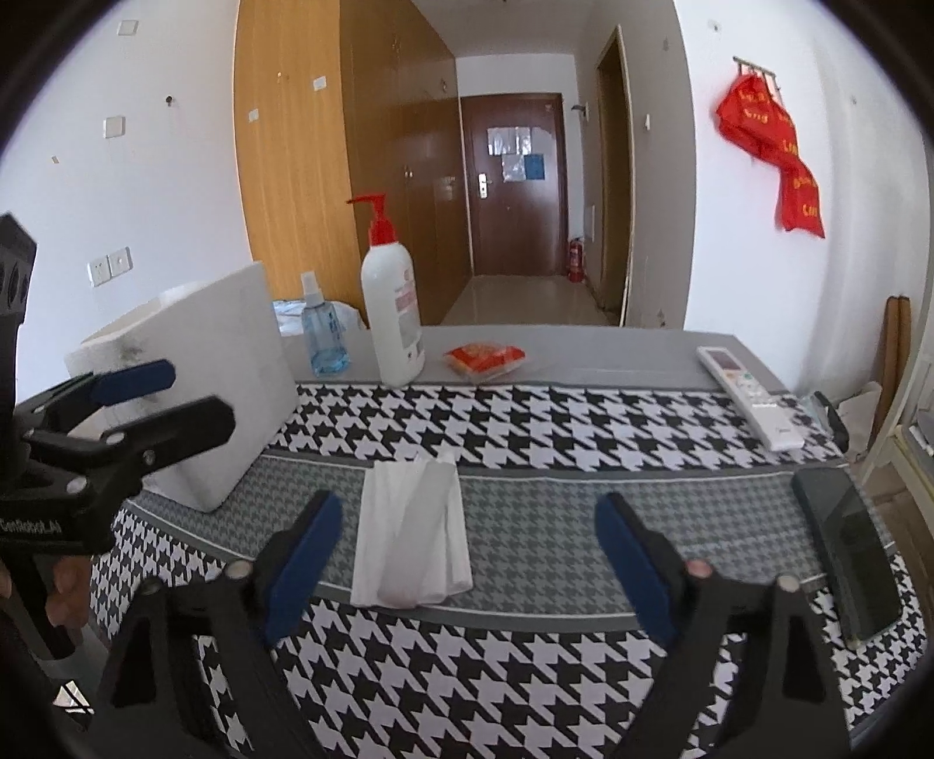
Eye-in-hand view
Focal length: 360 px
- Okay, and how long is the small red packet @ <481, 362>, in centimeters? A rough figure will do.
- It's about 8 cm long.
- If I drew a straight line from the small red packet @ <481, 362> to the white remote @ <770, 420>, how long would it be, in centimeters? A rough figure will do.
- Somewhere around 30 cm.
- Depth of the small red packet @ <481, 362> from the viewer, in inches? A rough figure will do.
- I'd say 14 in.
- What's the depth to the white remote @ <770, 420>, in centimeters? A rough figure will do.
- Around 24 cm.
